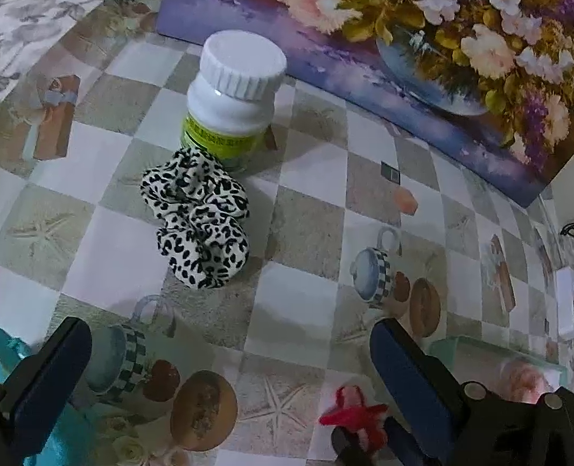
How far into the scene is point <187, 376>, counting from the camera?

18.1 centimeters

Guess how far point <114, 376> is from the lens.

16.3 centimeters

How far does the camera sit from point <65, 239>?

18.1 centimeters

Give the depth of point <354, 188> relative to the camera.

29.4 centimeters

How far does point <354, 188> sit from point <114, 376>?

24.3 centimeters

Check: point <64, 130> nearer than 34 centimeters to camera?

yes

